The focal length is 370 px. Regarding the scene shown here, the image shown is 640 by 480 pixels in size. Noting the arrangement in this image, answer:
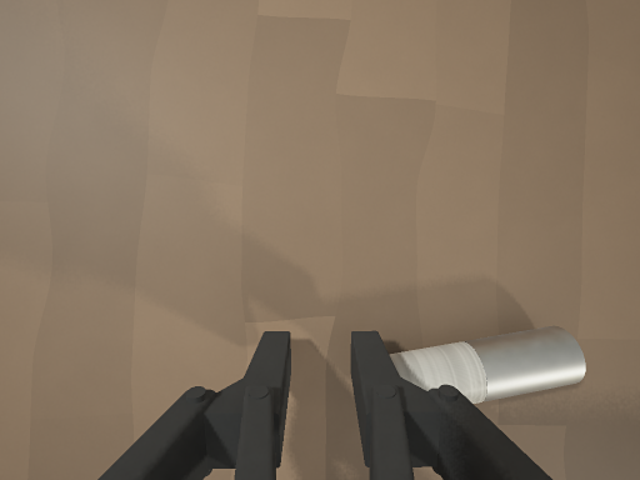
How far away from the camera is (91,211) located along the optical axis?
4.99 inches

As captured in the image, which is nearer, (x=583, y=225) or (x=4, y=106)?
(x=4, y=106)

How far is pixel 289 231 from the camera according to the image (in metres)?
0.136

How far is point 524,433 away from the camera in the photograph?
0.148 metres

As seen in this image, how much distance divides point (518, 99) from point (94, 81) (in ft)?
0.521

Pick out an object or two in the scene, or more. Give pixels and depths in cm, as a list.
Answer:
- battery [496, 364]: 12.5 cm

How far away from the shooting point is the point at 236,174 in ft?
0.438

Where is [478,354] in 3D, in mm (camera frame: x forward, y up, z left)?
(127, -39, -54)

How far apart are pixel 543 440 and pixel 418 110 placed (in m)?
0.141

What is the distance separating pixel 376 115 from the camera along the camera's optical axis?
14.0 centimetres

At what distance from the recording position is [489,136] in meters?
0.147

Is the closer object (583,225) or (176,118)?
(176,118)

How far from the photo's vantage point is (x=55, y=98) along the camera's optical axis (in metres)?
0.126

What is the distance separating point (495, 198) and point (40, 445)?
0.186 m

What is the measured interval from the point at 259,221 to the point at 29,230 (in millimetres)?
76

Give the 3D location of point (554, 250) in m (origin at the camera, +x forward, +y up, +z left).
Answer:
(0.150, -0.004, -0.095)

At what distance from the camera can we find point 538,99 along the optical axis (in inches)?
5.89
